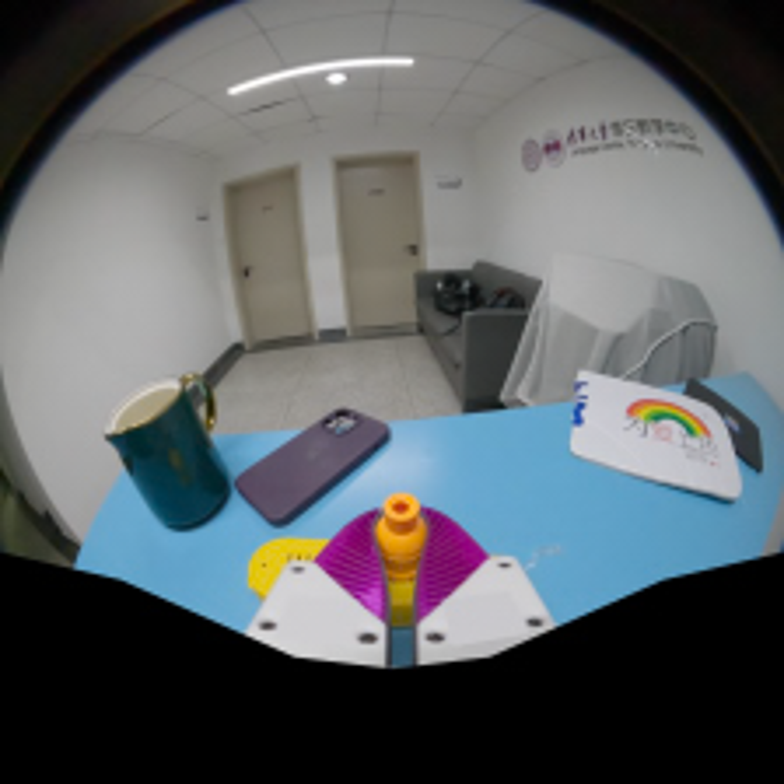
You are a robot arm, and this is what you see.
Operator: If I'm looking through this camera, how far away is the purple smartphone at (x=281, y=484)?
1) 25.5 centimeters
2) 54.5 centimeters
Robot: 1
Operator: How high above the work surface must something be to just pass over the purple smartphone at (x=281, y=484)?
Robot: 1.7 centimeters
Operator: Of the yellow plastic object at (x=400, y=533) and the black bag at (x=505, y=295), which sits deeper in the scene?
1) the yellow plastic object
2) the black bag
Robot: 2
